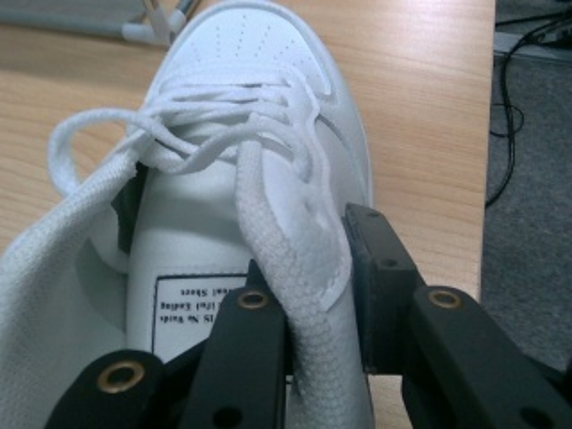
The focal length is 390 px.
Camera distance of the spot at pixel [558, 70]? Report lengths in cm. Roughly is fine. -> 104cm
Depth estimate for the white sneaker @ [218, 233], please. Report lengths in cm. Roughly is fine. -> 11cm
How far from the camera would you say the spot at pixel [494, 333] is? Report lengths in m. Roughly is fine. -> 0.06m
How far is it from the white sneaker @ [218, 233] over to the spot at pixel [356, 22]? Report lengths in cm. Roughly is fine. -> 21cm
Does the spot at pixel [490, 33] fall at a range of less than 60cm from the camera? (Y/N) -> Y
